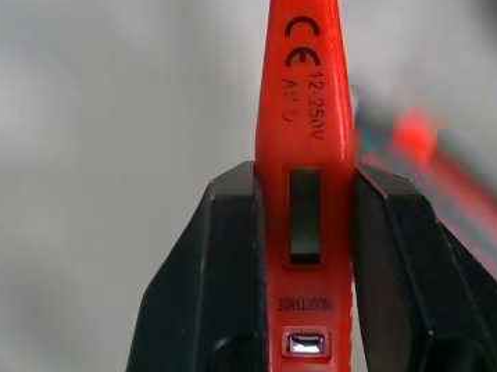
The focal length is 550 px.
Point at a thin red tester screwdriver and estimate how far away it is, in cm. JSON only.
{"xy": [304, 122], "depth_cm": 9.0}
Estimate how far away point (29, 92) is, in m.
0.134
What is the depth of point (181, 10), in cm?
13.8
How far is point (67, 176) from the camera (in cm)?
13.3
